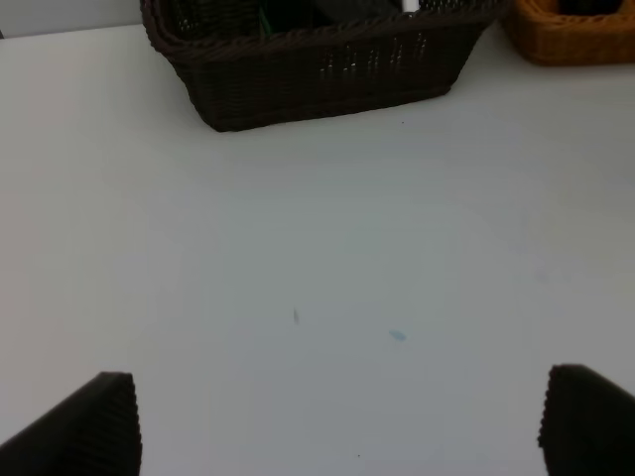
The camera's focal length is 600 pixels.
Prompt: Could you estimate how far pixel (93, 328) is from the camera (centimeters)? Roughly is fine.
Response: 42

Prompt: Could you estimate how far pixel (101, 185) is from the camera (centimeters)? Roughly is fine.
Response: 50

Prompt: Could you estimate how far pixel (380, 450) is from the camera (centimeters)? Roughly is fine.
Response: 38

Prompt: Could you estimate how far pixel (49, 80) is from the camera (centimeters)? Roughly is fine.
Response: 57

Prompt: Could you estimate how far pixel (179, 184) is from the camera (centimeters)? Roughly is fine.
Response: 50

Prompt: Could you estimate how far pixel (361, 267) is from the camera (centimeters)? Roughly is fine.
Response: 46

